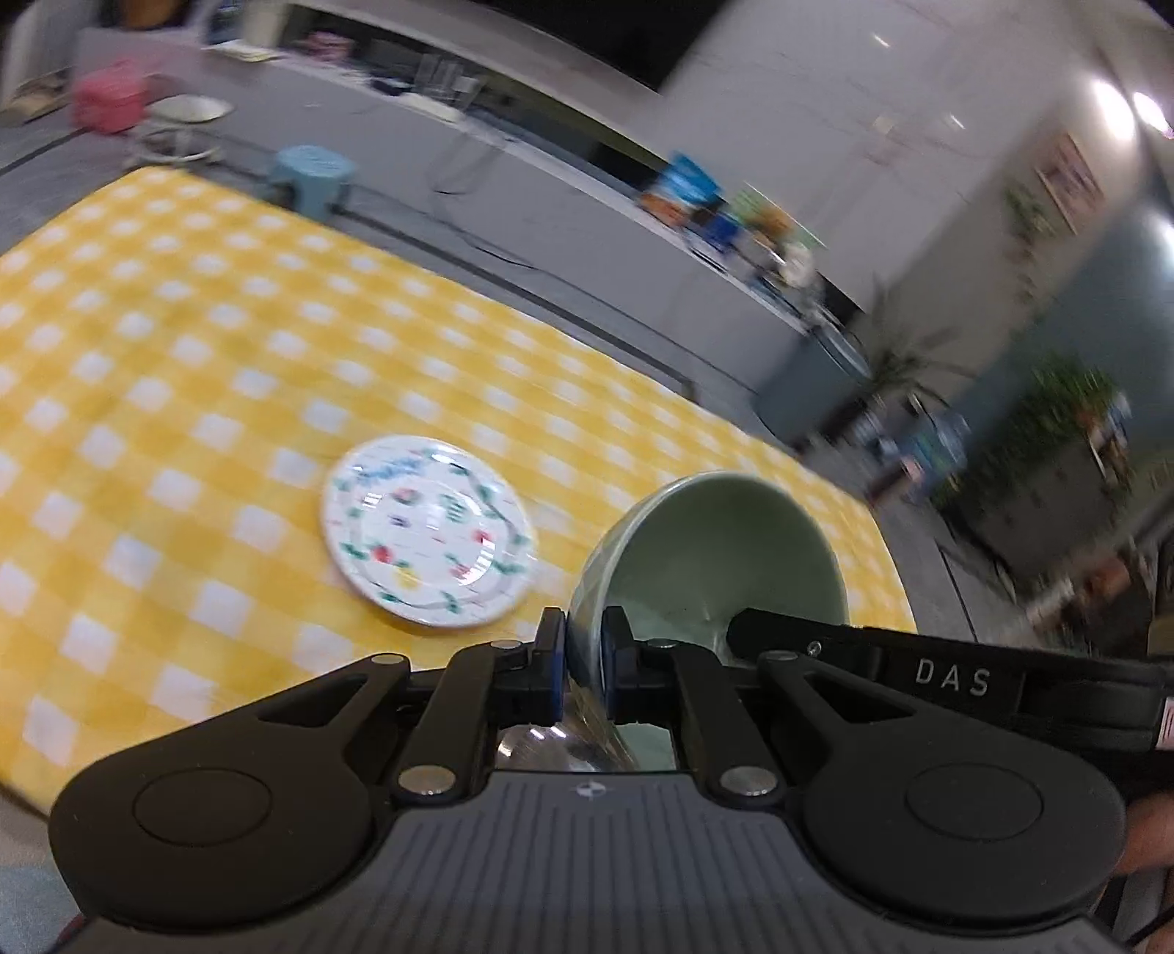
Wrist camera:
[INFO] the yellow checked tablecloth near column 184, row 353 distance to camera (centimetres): 31.7
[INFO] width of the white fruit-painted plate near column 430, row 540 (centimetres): 15.0
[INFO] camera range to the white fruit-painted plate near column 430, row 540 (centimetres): 34.8
